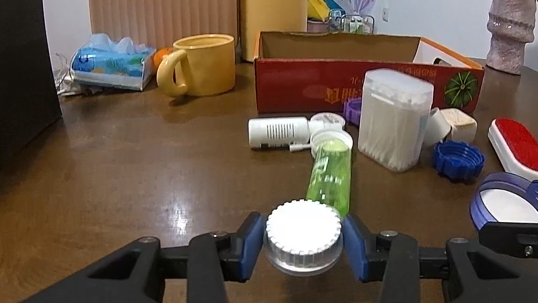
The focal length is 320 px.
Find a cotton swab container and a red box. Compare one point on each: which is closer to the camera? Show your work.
Cotton swab container: pixel (396, 101), depth ≈ 27.0 cm
Red box: pixel (304, 73), depth ≈ 38.2 cm
Depths: 27.0 < 38.2
Closer: cotton swab container
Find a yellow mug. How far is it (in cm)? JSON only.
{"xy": [201, 59], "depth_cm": 42.9}
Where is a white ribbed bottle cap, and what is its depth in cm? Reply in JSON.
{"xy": [304, 230], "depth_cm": 14.4}
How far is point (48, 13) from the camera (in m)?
2.055
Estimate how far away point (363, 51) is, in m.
0.602
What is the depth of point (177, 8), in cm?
53.0
